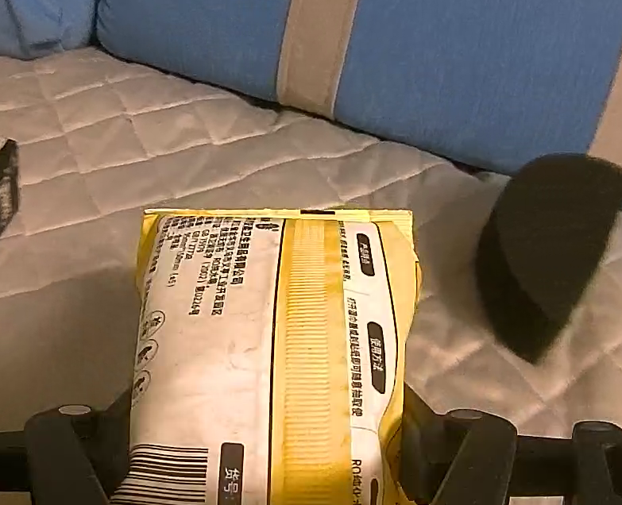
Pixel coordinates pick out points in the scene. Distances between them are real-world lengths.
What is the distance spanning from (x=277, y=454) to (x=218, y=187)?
0.927ft

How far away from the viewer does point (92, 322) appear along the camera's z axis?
0.270m

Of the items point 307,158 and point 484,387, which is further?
point 307,158

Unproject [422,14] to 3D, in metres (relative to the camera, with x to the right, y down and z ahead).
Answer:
(0.073, -0.151, 0.356)

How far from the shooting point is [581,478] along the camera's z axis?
0.076 meters

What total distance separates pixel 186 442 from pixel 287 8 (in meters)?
0.344

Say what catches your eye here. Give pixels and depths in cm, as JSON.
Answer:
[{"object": "black foam wedge", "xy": [546, 249], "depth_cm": 27.5}, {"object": "yellow packet", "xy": [272, 368], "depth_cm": 9.9}]

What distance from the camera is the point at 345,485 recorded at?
0.087 meters

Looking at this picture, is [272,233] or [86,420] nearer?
[86,420]

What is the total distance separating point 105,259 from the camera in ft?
0.990

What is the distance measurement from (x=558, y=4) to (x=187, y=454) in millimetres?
355

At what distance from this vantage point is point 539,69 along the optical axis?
0.353 metres

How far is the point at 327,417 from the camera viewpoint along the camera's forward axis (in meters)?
0.094

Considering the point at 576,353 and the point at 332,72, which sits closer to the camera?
the point at 576,353

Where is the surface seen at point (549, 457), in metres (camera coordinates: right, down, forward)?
(0.041, 0.035, 0.091)

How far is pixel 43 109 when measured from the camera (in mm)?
381

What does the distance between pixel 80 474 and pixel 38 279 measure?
0.767 ft

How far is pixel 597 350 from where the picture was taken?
11.44 inches
